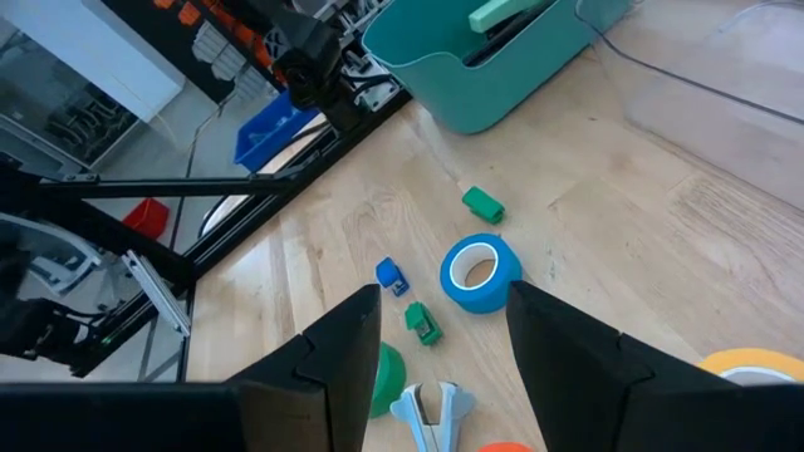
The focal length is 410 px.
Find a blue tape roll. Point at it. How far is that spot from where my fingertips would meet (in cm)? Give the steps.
Where the fingertips would meet: pixel (444, 298), depth ≈ 10.9 cm
Blue tape roll: pixel (481, 299), depth ≈ 30.9 cm
Forward = object depth - fingertip depth = 30.9 - 10.9 = 20.0 cm
Right of the fingertips ≈ 4.8 cm
Down from the fingertips ≈ 3.5 cm
Total distance = sqrt(forward^2 + right^2 + down^2) = sqrt(20.0^2 + 4.8^2 + 3.5^2) = 20.9 cm
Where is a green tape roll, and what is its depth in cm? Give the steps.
Location: (390, 383)
Edges: (384, 413), (395, 349)
Span in the image = sqrt((395 - 384)^2 + (413 - 349)^2) = 65 px
Actual span ≈ 5.0 cm
Depth = focal length * actual span / span in the image = 410 * 5.0 / 65 = 31.5 cm
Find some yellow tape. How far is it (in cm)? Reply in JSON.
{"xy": [733, 359], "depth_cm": 20.3}
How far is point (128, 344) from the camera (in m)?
0.67
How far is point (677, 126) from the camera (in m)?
0.32
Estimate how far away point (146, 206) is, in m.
3.37
